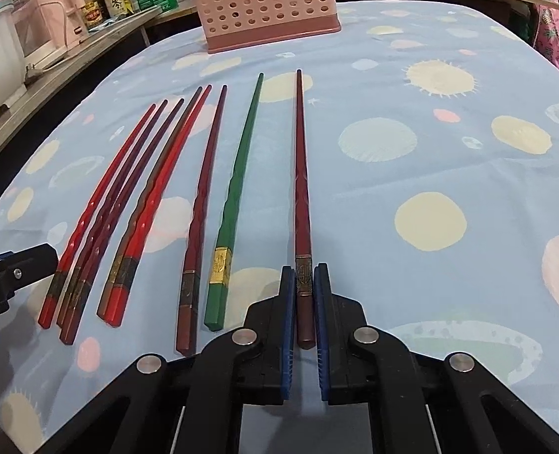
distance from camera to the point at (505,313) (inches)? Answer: 3.8
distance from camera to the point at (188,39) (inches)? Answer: 18.2
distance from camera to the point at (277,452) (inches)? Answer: 3.5
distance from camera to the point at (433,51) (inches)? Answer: 9.8
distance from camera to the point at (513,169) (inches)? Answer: 5.5
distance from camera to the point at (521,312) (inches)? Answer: 3.8
